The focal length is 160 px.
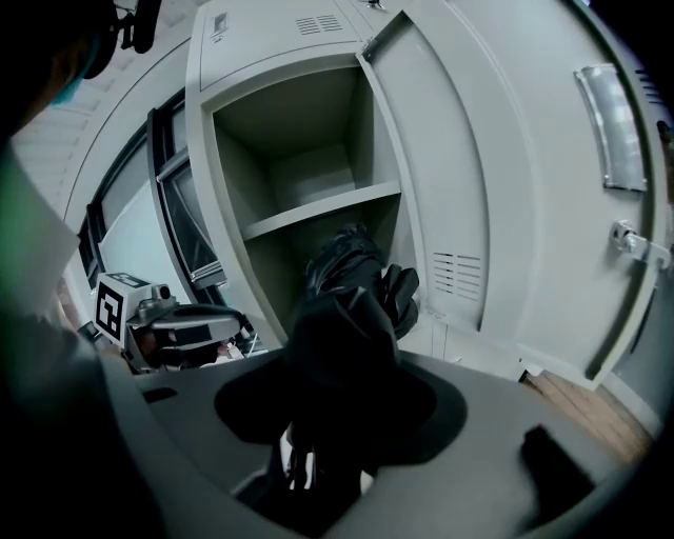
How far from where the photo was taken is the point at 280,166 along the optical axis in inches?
20.38

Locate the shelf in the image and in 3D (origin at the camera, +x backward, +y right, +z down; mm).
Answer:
(326, 210), at (-235, -18, -90)

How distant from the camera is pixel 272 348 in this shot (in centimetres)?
24.3

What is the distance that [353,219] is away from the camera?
57.7 centimetres

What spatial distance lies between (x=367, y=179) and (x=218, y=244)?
37.6cm

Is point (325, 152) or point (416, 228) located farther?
point (325, 152)

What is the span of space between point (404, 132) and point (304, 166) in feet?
1.537

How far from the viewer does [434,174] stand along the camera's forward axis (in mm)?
154

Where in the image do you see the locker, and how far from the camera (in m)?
(315, 174), 0.532 m

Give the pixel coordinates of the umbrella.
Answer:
[347,306]

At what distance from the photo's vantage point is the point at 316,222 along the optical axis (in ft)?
1.893

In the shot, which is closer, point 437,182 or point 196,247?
point 437,182

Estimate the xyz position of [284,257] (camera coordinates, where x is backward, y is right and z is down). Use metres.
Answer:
(-0.459, -0.160, -0.033)

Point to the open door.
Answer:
(495, 178)

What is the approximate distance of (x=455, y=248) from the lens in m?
0.168

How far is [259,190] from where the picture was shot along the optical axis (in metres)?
0.402

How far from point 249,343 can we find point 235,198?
1.239 meters

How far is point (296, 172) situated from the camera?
1.728 ft

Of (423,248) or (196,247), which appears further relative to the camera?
(196,247)

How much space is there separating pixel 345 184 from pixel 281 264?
1.230 ft

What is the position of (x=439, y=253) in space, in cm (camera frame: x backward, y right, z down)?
(-19.3, 13.6, -2.1)
